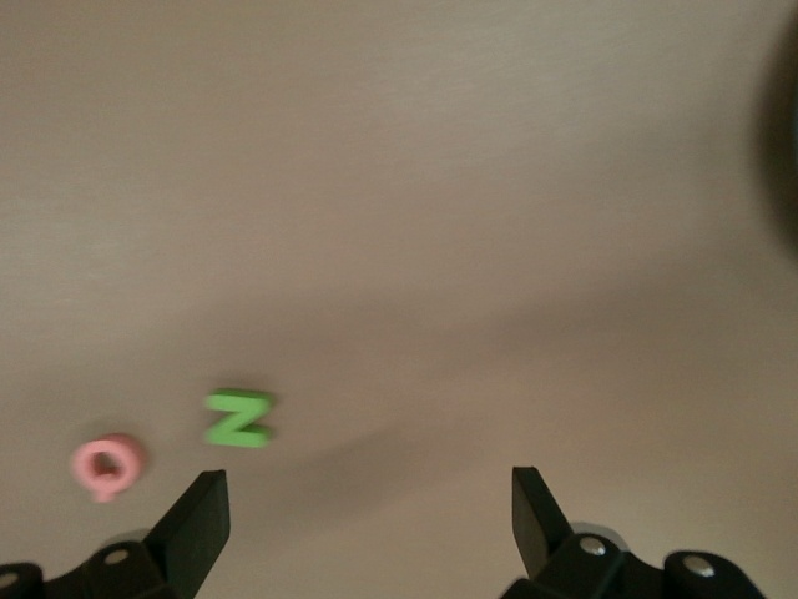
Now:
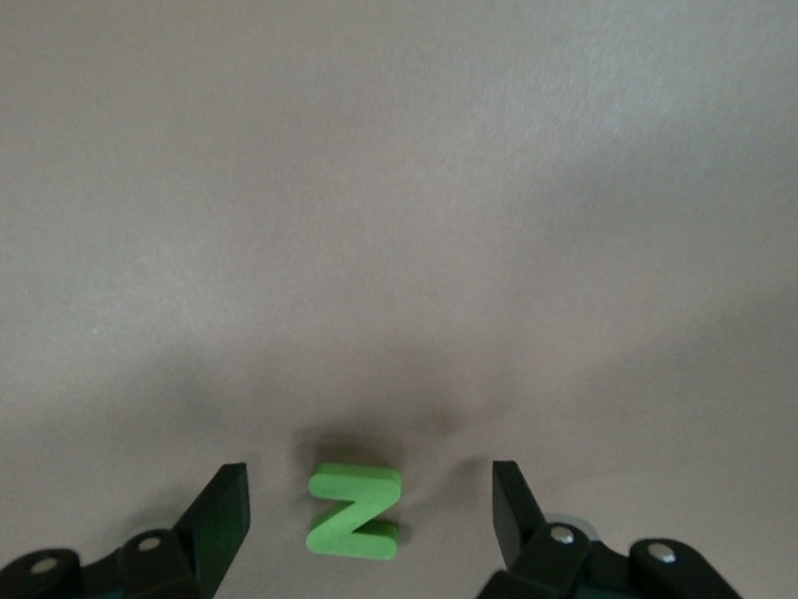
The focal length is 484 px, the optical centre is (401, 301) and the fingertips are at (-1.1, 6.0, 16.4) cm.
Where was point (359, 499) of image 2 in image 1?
[242, 410]
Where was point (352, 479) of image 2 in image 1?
[239, 398]
